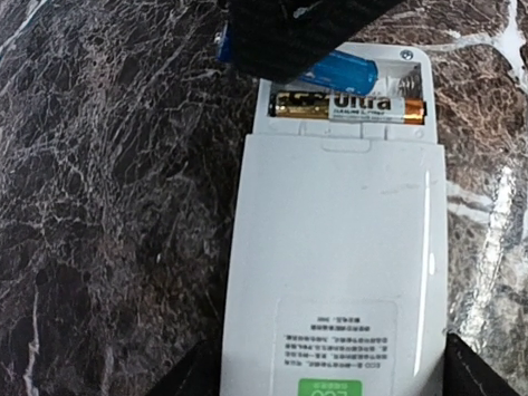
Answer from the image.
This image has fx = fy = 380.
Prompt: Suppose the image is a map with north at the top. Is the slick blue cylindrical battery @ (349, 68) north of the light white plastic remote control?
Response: yes

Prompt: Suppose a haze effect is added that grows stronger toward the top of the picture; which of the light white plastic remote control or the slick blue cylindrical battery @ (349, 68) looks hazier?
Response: the slick blue cylindrical battery

